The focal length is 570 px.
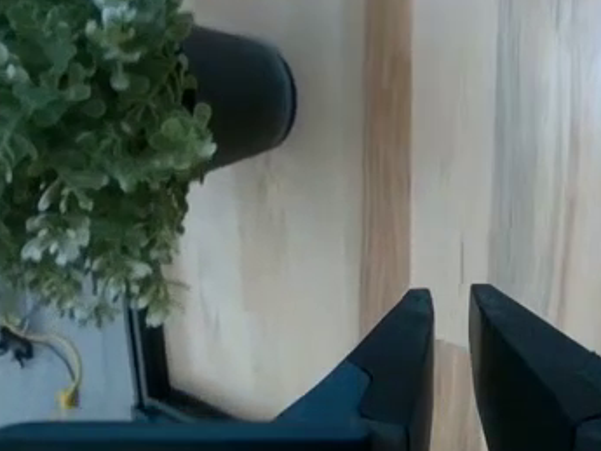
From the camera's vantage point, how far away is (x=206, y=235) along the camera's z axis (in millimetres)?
403

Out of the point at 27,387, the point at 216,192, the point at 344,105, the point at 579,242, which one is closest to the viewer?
the point at 579,242

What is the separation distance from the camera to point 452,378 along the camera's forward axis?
29.0cm

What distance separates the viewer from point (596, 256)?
22.5 cm

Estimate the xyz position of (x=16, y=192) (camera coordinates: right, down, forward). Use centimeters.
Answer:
(-8.8, -1.1, 19.3)

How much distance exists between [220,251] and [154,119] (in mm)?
201

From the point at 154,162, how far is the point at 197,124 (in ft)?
0.075

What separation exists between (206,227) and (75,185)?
0.709ft

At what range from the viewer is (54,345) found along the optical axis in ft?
9.021

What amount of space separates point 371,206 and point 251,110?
80 mm

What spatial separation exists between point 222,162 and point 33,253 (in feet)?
0.420

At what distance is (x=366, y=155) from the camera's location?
11.68 inches

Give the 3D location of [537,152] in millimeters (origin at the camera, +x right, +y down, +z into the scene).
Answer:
(103, -32, 233)

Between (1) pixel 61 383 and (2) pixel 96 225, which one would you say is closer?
(2) pixel 96 225

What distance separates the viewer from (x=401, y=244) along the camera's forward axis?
294 mm

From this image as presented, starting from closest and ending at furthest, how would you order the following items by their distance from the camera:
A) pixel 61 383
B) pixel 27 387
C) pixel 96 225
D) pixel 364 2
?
pixel 96 225, pixel 364 2, pixel 61 383, pixel 27 387

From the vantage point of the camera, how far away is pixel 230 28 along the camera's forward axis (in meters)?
0.344

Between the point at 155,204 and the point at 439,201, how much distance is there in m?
0.133

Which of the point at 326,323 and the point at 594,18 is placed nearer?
the point at 594,18

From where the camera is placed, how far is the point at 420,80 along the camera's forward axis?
0.869ft

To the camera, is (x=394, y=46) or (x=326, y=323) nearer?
(x=394, y=46)

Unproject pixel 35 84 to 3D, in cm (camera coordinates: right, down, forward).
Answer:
(-7.9, -4.3, 18.4)

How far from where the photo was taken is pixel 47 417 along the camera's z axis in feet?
9.778
